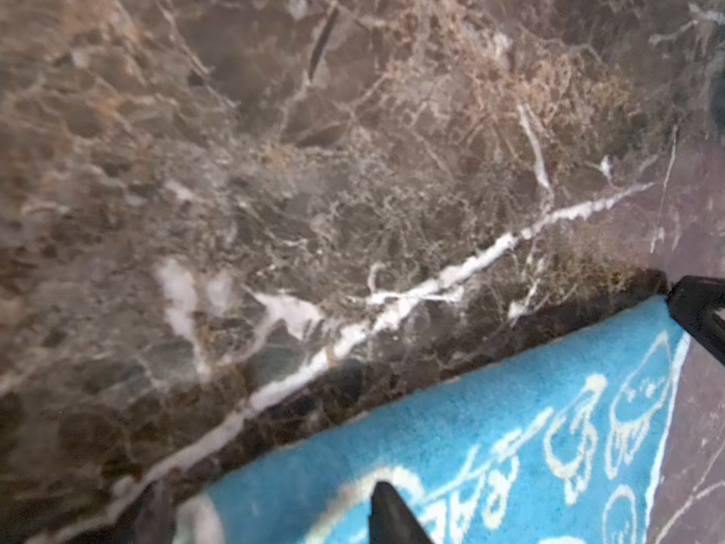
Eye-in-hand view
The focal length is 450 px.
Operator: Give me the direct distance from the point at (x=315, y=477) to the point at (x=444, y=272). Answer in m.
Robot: 0.069 metres
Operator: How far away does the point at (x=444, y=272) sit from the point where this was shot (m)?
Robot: 0.145 metres
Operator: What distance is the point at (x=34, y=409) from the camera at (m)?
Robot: 0.072 metres
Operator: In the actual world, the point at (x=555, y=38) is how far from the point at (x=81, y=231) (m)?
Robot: 0.159 metres
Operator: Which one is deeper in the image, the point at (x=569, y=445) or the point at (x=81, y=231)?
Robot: the point at (x=569, y=445)
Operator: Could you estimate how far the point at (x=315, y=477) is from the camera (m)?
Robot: 0.104 metres
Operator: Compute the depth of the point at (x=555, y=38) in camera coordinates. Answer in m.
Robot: 0.163 metres
